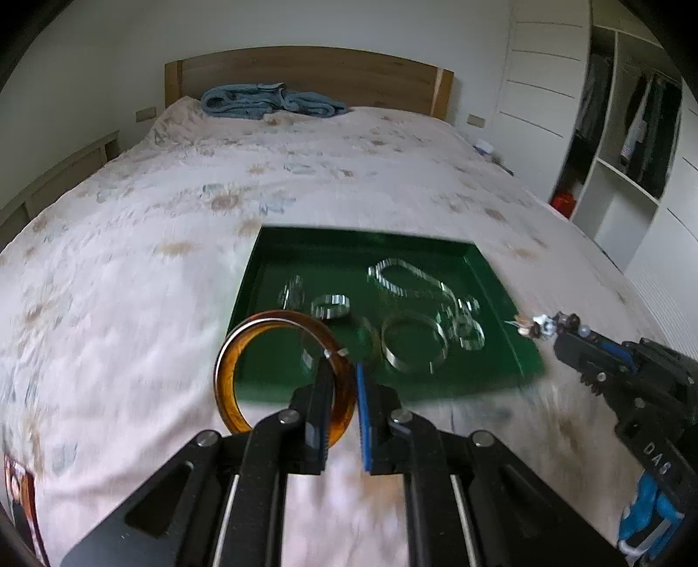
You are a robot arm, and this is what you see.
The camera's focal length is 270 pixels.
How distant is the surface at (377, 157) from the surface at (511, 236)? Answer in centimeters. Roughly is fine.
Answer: 47 cm.
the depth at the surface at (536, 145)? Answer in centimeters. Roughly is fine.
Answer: 124 cm.
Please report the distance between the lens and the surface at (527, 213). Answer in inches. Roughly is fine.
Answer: 24 in.
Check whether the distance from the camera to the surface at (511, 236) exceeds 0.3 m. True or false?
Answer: True.
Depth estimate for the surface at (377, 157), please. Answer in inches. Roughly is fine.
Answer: 29 in.
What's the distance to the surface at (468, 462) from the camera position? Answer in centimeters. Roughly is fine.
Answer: 6 cm.
